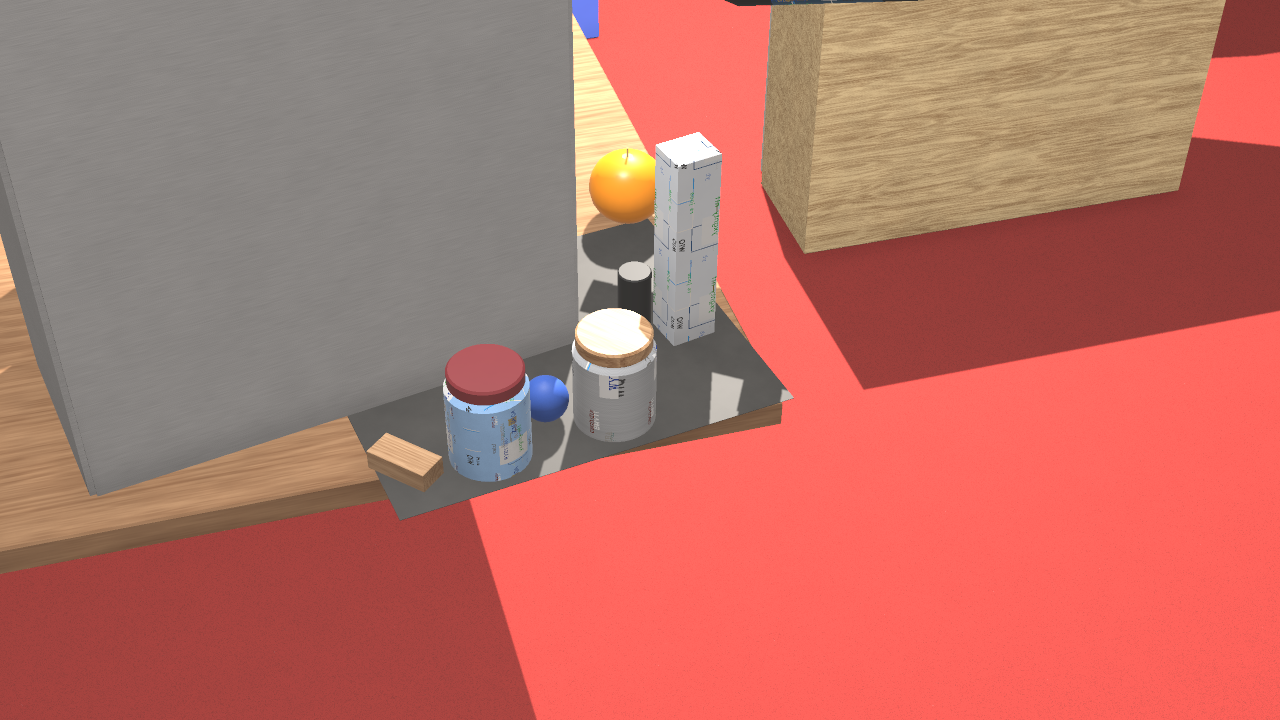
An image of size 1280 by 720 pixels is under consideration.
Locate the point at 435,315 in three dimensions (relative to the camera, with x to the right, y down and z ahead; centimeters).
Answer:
(-18.5, -4.0, 153.8)

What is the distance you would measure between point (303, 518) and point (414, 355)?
832 mm

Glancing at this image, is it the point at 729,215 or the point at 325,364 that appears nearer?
the point at 325,364

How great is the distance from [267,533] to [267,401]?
833mm

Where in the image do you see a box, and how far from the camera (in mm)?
(686, 237), 1561 mm

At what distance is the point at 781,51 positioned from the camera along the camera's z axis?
2723 mm

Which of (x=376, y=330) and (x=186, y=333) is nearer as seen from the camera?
(x=186, y=333)

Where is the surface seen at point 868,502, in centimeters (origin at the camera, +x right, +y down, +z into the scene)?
(31.5, 19.6, 234.7)

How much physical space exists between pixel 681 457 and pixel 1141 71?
3.347 ft

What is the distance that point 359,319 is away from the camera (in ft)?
4.92

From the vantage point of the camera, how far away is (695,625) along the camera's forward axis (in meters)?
2.17

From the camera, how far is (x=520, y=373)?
1443 millimetres

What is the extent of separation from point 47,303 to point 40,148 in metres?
0.14

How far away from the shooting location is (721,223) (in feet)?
9.38

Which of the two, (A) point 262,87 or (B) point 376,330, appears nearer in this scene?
(A) point 262,87

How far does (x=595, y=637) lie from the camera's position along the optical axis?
2.16 meters

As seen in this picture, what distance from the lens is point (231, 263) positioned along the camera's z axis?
1.40 meters

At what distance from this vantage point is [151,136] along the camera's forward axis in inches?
51.18
